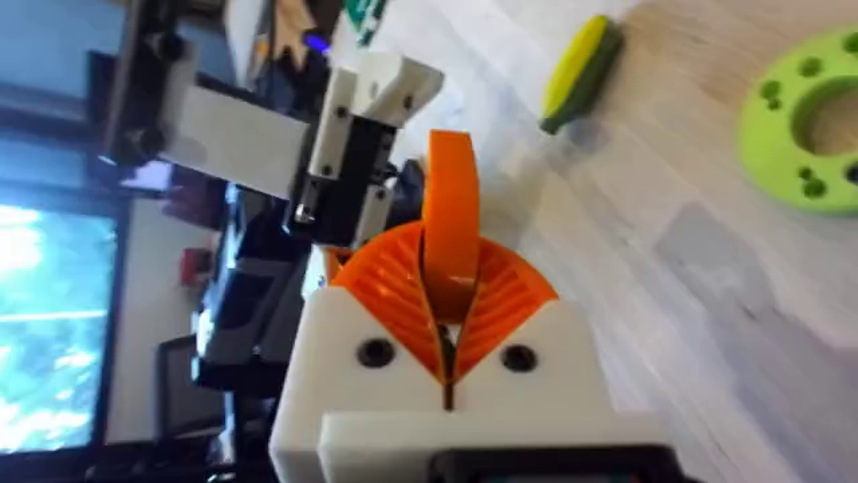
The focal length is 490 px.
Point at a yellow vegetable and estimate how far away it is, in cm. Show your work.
Pixel: (579, 70)
Edge pixels: (555, 65), (603, 85)
Size in pixels = √((603 − 555)² + (85 − 65)²) = 52 px
Actual size ≈ 4.0 cm
Depth = focal length × actual size / size in pixels = 490 × 4.0 / 52 = 37.7 cm
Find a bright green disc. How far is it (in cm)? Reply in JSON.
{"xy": [801, 136], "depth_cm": 24.9}
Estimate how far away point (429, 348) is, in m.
0.15
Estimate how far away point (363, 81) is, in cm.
30.7
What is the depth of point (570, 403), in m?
0.13
